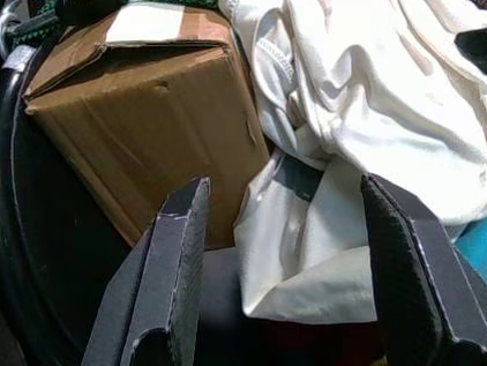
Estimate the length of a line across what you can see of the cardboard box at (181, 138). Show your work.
True size ~ 12.9 cm
Endpoints: (94, 25), (237, 210)
Apparent size = sqrt((237 - 94)**2 + (210 - 25)**2) = 234 px
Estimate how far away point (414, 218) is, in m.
0.085
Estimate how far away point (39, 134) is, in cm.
24.7
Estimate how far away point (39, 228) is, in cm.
23.3
